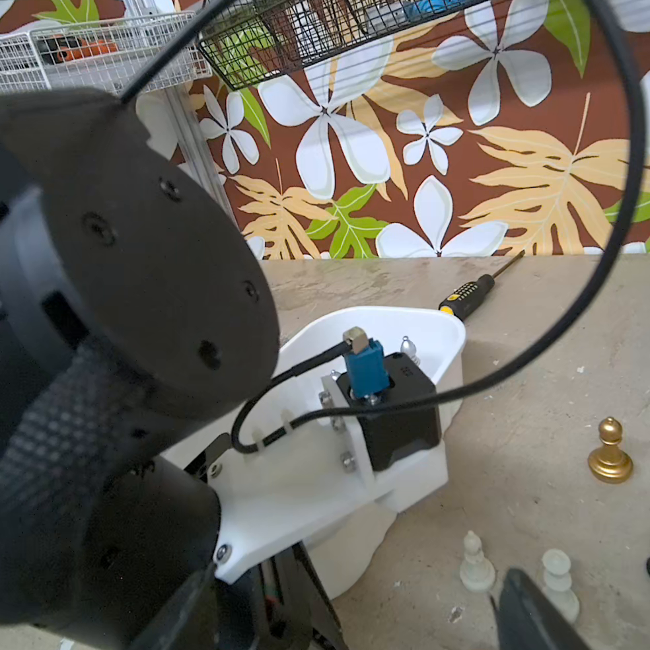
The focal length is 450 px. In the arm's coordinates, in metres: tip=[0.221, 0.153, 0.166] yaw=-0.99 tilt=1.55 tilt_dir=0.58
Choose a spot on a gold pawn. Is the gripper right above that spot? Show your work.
Gold pawn: pixel (610, 462)
Spot straight below the gripper: below the image
Error right in the image ≈ 0.128 m
Error up in the image ≈ 0.157 m
Image right, in the arm's axes = (cos(yaw), sin(yaw)) = (cos(-0.99), sin(-0.99)) = (0.549, -0.836)
Image up, in the arm's axes = (-sin(yaw), cos(yaw)) = (0.836, 0.549)
Move = error right × image right + error up × image up = 0.128 × (0.549, -0.836) + 0.157 × (0.836, 0.549) = (0.202, -0.021) m
Goal = tip + move = (0.221, 0.153) + (0.202, -0.021) = (0.423, 0.132) m
Length of the move = √(0.202² + (-0.021)²) = 0.203 m
Lined up (within 0.02 m)? 0.203 ≥ 0.02, so no
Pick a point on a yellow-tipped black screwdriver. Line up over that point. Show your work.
Yellow-tipped black screwdriver: pixel (469, 294)
Spot straight below the gripper: below the image
Error right in the image ≈ 0.094 m
Error up in the image ≈ 0.395 m
Image right, in the arm's axes = (cos(yaw), sin(yaw)) = (cos(-0.99), sin(-0.99)) = (0.549, -0.836)
Image up, in the arm's axes = (-sin(yaw), cos(yaw)) = (0.836, 0.549)
Move = error right × image right + error up × image up = 0.094 × (0.549, -0.836) + 0.395 × (0.836, 0.549) = (0.382, 0.138) m
Goal = tip + move = (0.221, 0.153) + (0.382, 0.138) = (0.603, 0.291) m
Length of the move = √(0.382² + 0.138²) = 0.406 m
Lined up before the move (within 0.02 m)? 0.406 ≥ 0.02, so no
